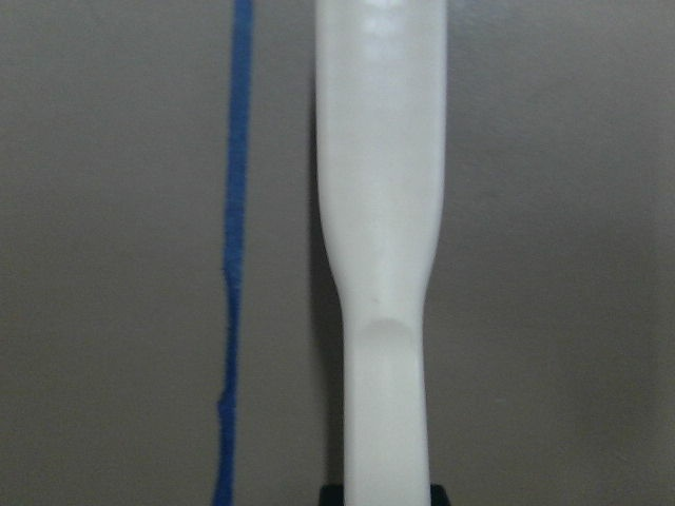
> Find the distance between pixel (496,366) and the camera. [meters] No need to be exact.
Pixel (496,366) is at a depth of 0.22 metres.
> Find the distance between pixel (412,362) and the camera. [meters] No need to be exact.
Pixel (412,362) is at a depth of 0.16 metres.
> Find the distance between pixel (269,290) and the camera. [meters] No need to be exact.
Pixel (269,290) is at a depth of 0.23 metres.
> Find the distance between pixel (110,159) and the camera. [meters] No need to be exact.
Pixel (110,159) is at a depth of 0.23 metres.
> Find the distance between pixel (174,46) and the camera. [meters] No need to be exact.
Pixel (174,46) is at a depth of 0.23 metres.
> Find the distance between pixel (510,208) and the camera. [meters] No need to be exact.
Pixel (510,208) is at a depth of 0.22 metres.
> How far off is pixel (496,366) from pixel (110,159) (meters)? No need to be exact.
Taking depth into account, pixel (110,159) and pixel (496,366) are 0.20 metres apart.
